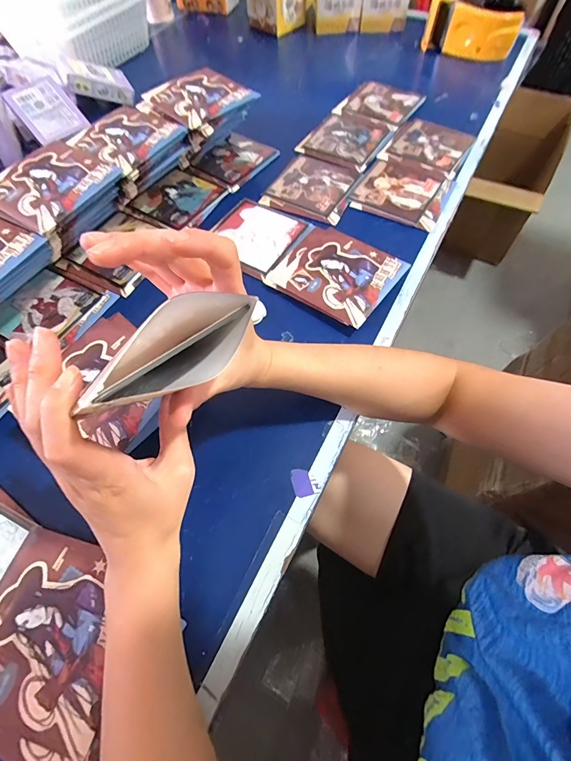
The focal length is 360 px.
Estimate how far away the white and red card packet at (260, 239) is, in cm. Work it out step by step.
Opposite edges: (290, 216), (243, 271)
Real size ~ 9.5 cm
Size in pixels = sqrt((290 - 243)**2 + (271 - 216)**2) = 72 px
Depth = focal length * real size / size in pixels = 360 * 9.5 / 72 = 47.5 cm
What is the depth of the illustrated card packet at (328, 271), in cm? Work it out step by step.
Opposite edges: (263, 281), (409, 265)
Real size ~ 17.7 cm
Size in pixels = sqrt((409 - 263)**2 + (281 - 265)**2) = 147 px
Depth = focal length * real size / size in pixels = 360 * 17.7 / 147 = 43.3 cm
